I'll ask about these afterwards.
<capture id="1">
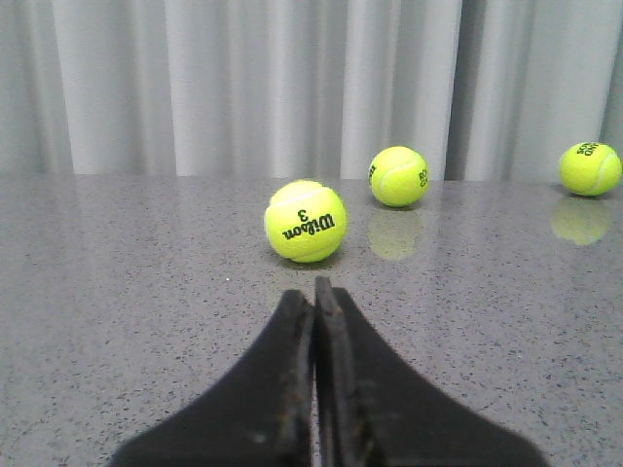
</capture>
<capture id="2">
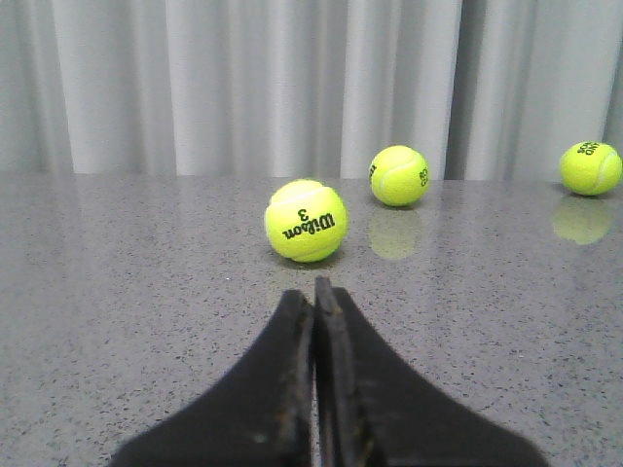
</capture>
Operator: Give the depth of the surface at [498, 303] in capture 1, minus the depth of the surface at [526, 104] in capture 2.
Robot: -12.4 inches
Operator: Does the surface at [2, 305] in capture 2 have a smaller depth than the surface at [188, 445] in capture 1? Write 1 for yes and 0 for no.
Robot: 0
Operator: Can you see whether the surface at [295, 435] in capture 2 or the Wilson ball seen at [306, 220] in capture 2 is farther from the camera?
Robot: the Wilson ball seen at [306, 220] in capture 2
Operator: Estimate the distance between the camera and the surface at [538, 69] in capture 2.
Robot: around 25.2 inches
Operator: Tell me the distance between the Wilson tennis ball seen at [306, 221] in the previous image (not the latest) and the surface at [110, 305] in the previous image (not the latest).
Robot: around 5.9 inches
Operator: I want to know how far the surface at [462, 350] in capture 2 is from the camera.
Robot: around 11.2 inches
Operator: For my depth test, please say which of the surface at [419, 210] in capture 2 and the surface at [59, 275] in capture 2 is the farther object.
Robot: the surface at [419, 210] in capture 2
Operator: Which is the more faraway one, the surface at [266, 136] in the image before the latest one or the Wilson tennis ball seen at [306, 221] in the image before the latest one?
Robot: the surface at [266, 136] in the image before the latest one
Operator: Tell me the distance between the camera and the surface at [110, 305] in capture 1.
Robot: around 13.0 inches
